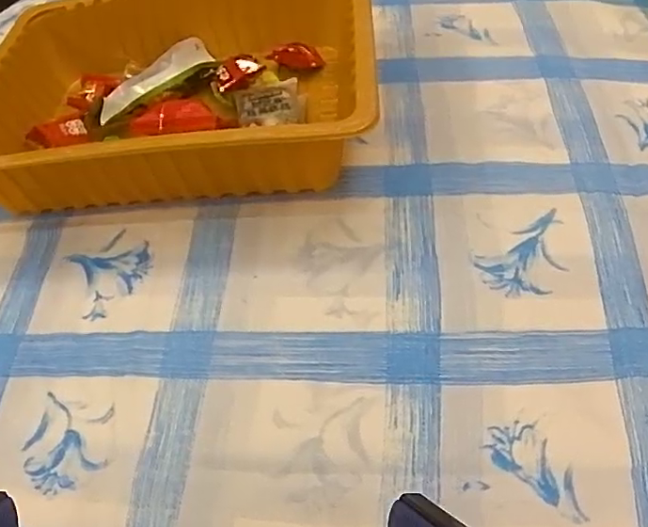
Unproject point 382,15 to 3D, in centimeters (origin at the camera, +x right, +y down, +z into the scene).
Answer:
(5.2, -20.0, 54.4)

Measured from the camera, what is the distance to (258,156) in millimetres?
377

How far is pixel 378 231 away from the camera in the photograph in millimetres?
387

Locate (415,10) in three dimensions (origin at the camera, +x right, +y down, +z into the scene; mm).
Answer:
(79, -205, 547)

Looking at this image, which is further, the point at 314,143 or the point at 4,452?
the point at 314,143

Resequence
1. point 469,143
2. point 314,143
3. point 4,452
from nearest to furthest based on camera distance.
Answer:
point 4,452, point 314,143, point 469,143

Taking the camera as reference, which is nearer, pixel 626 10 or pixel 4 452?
pixel 4 452

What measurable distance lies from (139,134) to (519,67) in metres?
0.27

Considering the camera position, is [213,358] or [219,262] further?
[219,262]

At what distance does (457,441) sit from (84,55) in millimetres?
418

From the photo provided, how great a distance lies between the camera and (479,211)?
0.39 meters

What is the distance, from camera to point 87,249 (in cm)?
40.5

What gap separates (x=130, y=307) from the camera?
372 millimetres

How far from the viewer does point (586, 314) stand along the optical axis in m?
0.34

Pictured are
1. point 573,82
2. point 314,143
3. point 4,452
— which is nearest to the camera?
point 4,452

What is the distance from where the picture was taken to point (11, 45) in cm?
47.7

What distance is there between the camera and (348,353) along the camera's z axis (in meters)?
0.34

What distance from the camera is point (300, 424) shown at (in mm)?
313

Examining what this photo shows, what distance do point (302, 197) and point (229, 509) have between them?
0.19m

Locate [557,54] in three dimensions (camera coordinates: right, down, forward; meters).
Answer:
(0.176, -0.155, 0.487)

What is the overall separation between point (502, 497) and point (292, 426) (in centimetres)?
10.0

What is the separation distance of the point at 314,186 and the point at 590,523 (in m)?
0.24

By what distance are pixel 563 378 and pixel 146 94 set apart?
32.3 cm
